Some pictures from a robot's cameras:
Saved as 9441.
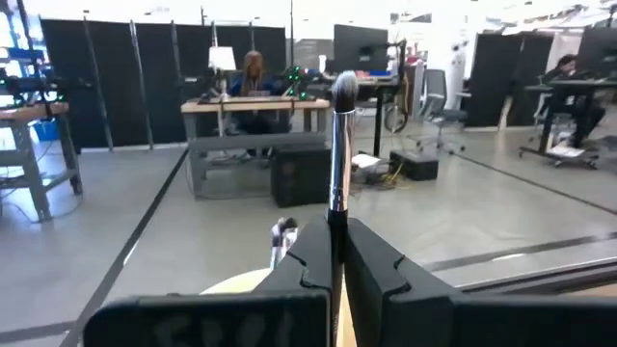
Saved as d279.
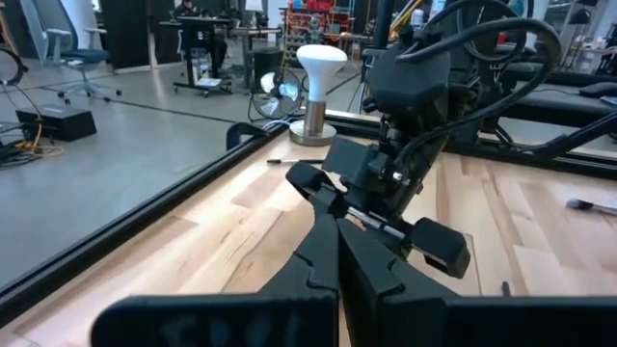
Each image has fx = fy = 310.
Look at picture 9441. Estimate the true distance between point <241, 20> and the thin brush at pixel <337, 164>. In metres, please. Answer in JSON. {"estimate_m": 4.58}
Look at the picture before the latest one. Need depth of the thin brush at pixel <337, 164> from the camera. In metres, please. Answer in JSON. {"estimate_m": 0.10}
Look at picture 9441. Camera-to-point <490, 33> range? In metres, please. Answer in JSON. {"estimate_m": 4.65}
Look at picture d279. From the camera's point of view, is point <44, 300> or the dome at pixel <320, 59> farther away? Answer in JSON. {"estimate": "dome at pixel <320, 59>"}
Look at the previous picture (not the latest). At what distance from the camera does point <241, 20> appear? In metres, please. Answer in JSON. {"estimate_m": 4.09}
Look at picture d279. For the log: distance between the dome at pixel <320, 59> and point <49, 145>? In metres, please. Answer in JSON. {"estimate_m": 2.94}
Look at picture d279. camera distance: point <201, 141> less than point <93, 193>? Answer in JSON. {"estimate": false}
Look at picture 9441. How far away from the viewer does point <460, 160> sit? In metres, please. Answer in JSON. {"estimate_m": 3.81}
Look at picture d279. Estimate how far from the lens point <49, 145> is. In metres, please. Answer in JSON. {"estimate_m": 2.53}
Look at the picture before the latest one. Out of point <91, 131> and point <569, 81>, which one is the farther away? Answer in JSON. {"estimate": "point <91, 131>"}
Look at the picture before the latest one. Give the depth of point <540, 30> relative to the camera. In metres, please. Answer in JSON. {"estimate_m": 4.61}
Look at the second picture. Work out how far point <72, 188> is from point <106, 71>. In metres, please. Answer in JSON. {"estimate_m": 3.71}
